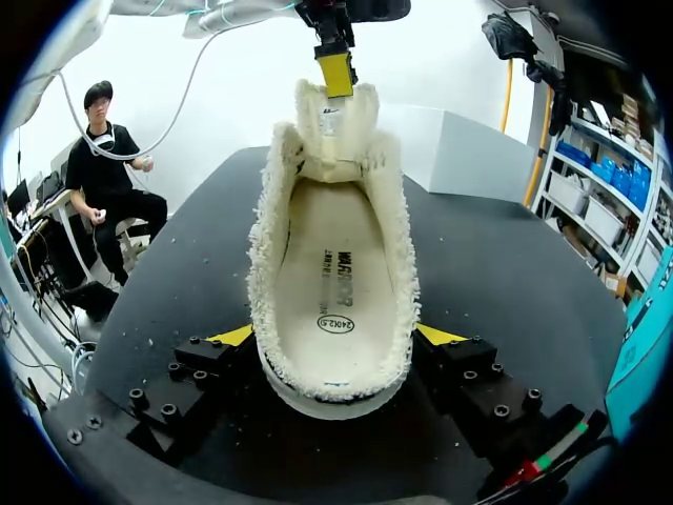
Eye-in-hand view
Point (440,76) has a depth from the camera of 107.1 cm.
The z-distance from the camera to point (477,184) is 34.3 cm.
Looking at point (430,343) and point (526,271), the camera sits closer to point (430,343).
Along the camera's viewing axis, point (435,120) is 28.2 cm out.
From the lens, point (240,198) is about 27.0 cm away.
